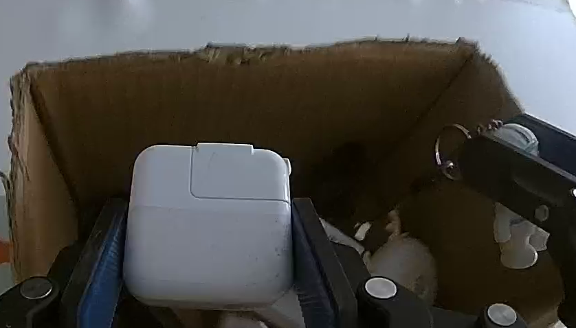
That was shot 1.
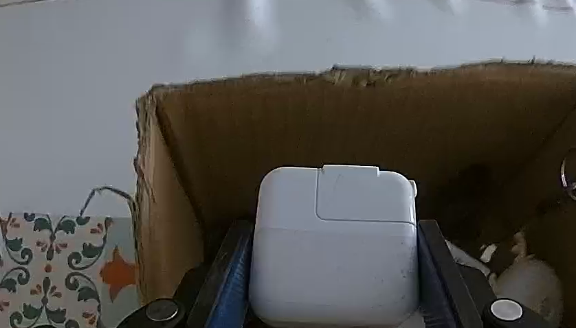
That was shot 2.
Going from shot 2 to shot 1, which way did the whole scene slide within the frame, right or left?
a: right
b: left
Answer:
b
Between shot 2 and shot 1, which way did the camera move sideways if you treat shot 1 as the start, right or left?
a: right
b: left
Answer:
b
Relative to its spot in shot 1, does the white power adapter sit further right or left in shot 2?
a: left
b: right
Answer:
b
